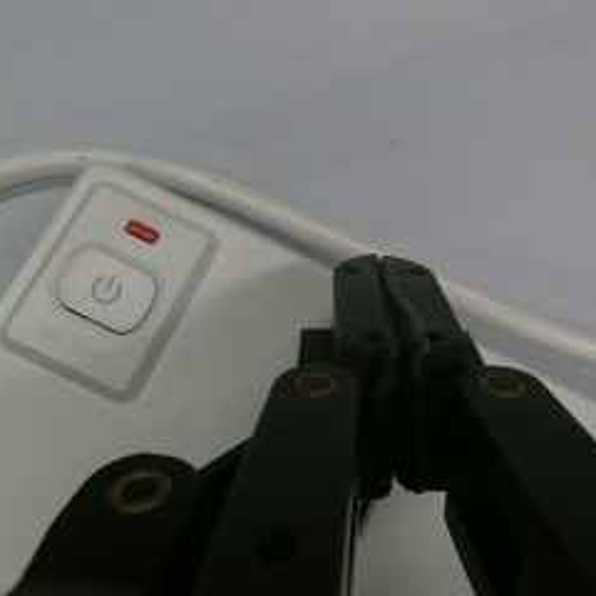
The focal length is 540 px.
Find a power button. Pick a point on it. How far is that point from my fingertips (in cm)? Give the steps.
Where the fingertips would meet: pixel (386, 334), depth ≈ 11.4 cm
Power button: pixel (108, 291), depth ≈ 10.6 cm
Ahead = object depth - fingertip depth = 10.6 - 11.4 = -0.8 cm
Right of the fingertips ≈ -5.5 cm
Down from the fingertips ≈ -0.9 cm
Total distance = √(ahead² + right² + down²) = √((-0.8)² + (-5.5)² + (-0.9)²) = 5.6 cm
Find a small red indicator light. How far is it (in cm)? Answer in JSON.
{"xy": [137, 229], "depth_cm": 11.0}
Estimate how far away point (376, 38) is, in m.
0.16
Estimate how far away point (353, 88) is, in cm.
15.5
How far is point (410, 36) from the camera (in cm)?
16.2
